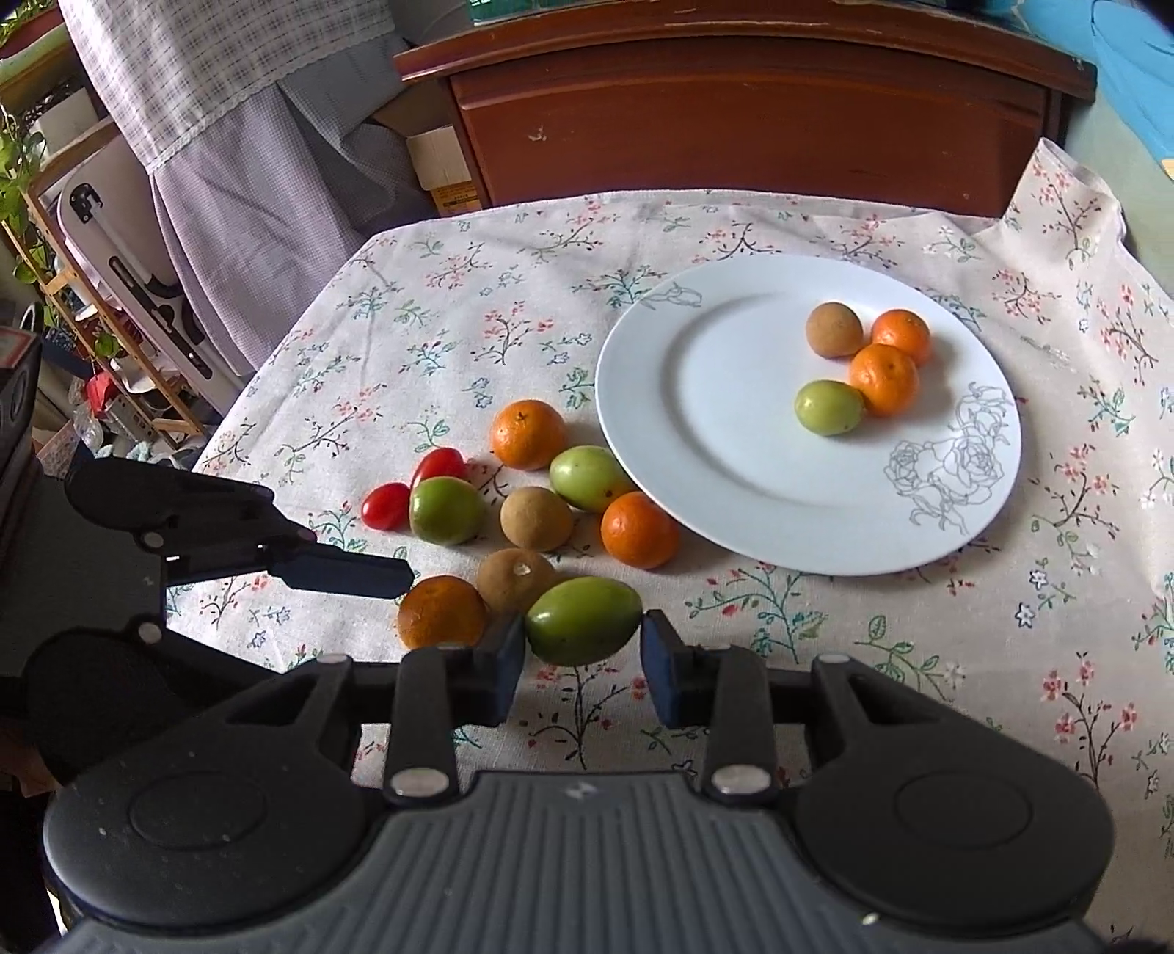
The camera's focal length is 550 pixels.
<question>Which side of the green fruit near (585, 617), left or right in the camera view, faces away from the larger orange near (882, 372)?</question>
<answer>Left</answer>
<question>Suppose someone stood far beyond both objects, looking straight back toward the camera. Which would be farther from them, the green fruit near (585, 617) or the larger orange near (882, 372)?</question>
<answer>The green fruit</answer>
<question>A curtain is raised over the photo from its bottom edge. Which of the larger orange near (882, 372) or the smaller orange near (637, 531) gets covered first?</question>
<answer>The smaller orange</answer>
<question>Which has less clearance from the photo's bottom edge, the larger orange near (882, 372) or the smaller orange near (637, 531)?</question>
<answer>The smaller orange</answer>
